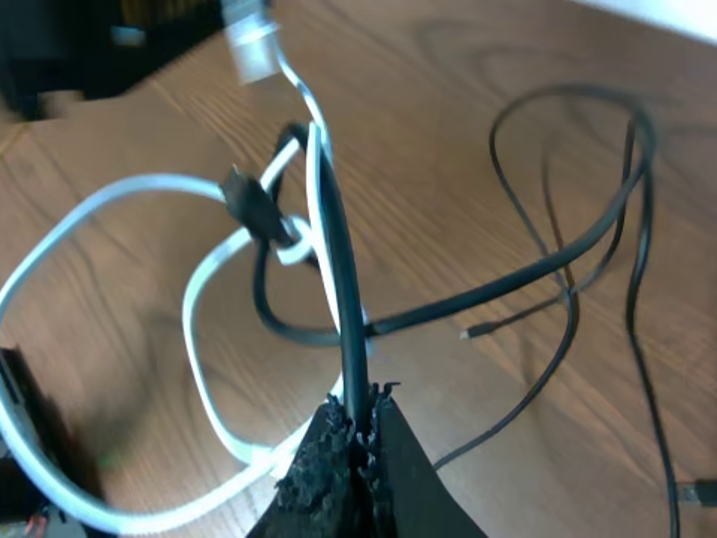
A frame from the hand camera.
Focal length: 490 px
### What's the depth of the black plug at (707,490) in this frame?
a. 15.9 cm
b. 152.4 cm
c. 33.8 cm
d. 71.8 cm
c.

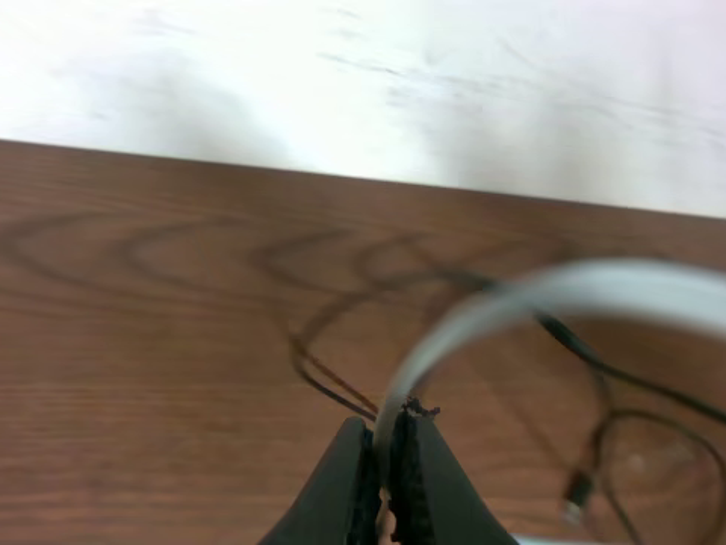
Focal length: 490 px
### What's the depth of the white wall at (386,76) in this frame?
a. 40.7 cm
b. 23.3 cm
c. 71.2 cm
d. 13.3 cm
a.

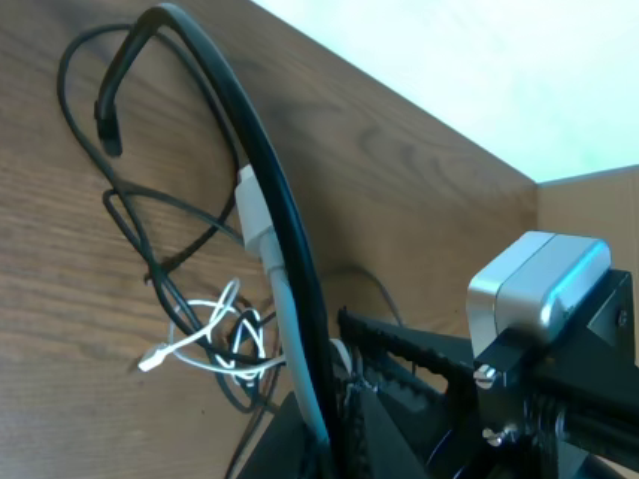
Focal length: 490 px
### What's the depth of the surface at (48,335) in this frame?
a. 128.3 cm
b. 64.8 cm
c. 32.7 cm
c.

